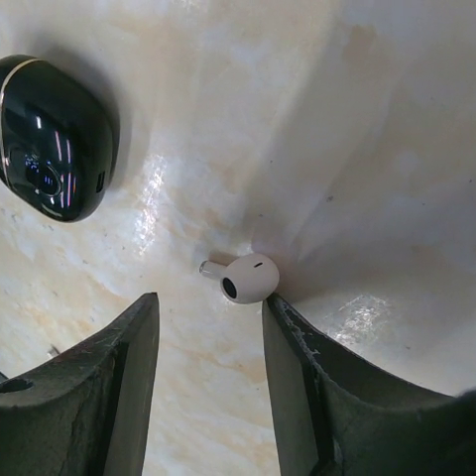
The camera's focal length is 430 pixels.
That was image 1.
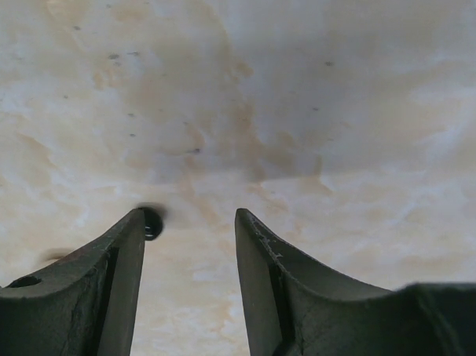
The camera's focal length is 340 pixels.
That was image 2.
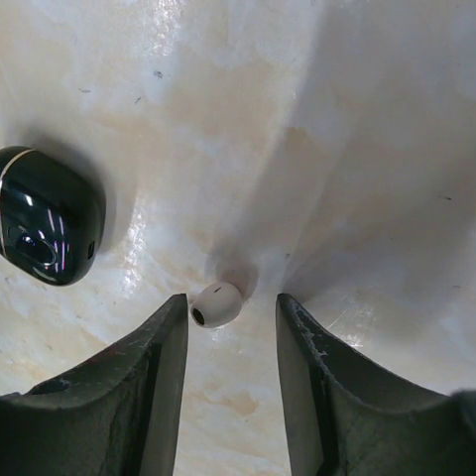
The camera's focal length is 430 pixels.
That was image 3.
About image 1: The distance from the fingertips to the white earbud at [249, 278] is 0.8 inches.
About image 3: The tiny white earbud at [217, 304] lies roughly 0.2 inches from the fingertips.
